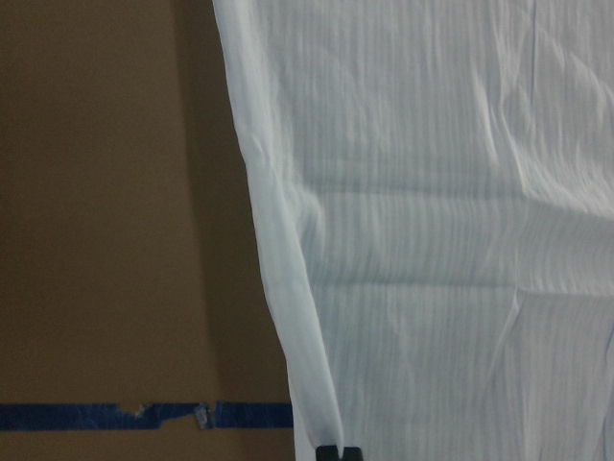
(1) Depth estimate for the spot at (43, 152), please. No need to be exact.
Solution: about 18 centimeters
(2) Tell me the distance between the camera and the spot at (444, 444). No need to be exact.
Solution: about 20 centimeters
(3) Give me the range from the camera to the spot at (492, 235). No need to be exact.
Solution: about 21 centimeters
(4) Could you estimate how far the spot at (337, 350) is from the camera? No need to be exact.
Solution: about 19 centimeters
